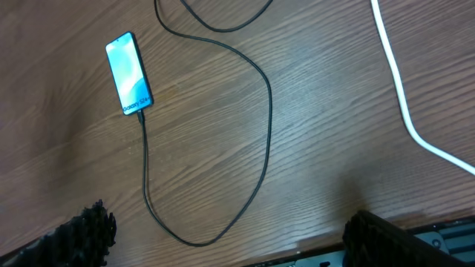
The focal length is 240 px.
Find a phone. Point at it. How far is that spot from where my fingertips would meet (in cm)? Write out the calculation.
Where the fingertips would meet: at (234, 221), depth ≈ 9.5 cm
Phone: at (126, 63), depth ≈ 48.5 cm
Ahead = object depth - fingertip depth = 48.5 - 9.5 = 39.0 cm
Right of the fingertips ≈ -22.0 cm
Down from the fingertips ≈ -17.5 cm
Distance = sqrt(ahead^2 + right^2 + down^2) = sqrt(39.0^2 + (-22.0)^2 + (-17.5)^2) = 48.1 cm
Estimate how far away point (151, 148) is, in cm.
48.4
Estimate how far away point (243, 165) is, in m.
0.422
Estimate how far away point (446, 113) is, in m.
0.324
